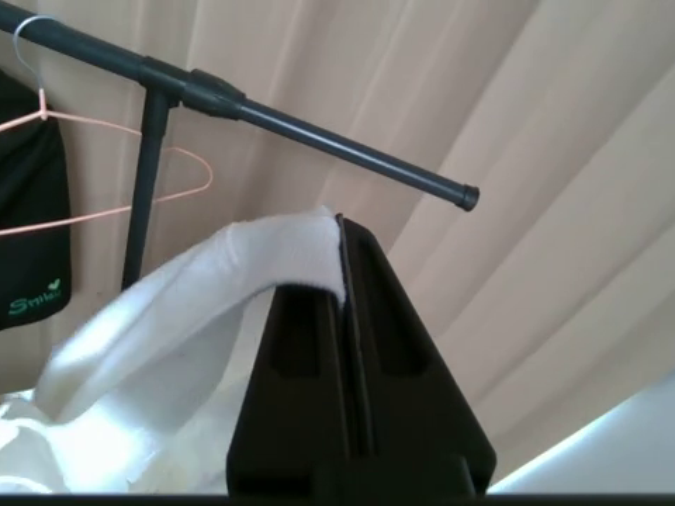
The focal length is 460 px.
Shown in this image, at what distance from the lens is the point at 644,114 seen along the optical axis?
65.1 cm

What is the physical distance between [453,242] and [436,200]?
3.67 inches

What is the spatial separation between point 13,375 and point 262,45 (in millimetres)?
1138

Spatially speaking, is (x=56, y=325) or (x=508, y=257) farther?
(x=56, y=325)

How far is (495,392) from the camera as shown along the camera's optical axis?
3.473 feet

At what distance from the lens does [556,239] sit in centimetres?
78.6

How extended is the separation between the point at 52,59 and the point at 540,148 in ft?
2.36

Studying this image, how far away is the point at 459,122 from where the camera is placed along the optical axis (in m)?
0.67

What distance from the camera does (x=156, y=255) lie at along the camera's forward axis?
2.817 feet

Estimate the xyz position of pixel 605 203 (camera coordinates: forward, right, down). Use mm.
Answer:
(739, 410, -77)

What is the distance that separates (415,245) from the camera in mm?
815

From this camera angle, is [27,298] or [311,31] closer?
[311,31]

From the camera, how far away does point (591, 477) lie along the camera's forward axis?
1.03 meters

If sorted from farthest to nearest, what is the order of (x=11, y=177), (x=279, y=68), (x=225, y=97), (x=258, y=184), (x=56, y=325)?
(x=56, y=325) > (x=258, y=184) > (x=279, y=68) > (x=11, y=177) > (x=225, y=97)

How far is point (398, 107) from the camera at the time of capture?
67.1 cm

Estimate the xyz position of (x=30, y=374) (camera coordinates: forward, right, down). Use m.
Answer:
(1.192, -0.850, 0.338)

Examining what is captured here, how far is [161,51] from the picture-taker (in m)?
0.65

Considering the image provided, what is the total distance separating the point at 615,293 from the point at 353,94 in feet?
1.92

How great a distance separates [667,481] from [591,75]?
2.455ft

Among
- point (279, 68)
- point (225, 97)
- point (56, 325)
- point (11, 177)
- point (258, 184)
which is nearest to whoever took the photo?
point (225, 97)

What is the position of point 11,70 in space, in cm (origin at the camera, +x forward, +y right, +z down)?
(62.0, -47.0, -26.4)

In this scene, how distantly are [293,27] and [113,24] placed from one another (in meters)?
0.26

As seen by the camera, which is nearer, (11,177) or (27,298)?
(11,177)
